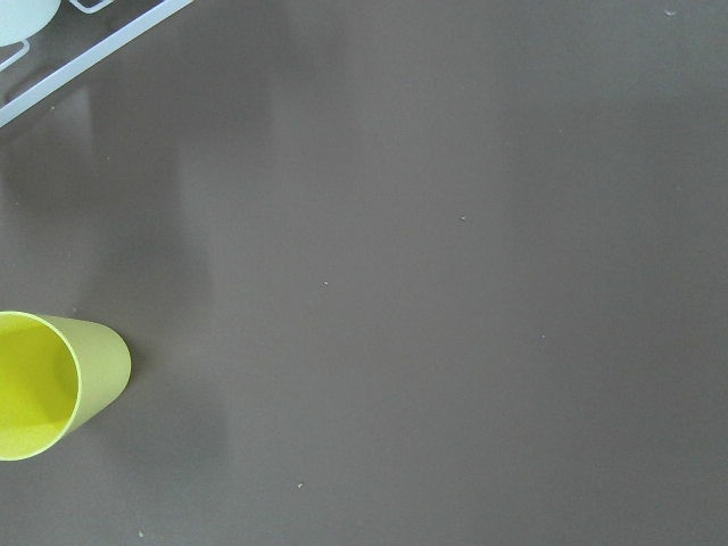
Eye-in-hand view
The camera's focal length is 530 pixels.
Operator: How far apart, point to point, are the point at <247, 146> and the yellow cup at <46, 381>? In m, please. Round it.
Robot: I get 0.20 m.
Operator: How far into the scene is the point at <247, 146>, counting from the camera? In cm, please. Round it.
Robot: Close to 35 cm.
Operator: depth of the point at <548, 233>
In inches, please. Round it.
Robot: It's 14 in away.
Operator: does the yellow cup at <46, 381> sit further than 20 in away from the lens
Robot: No.
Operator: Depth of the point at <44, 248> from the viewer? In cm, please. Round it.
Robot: It's roughly 35 cm from the lens.
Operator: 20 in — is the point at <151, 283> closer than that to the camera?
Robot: Yes.
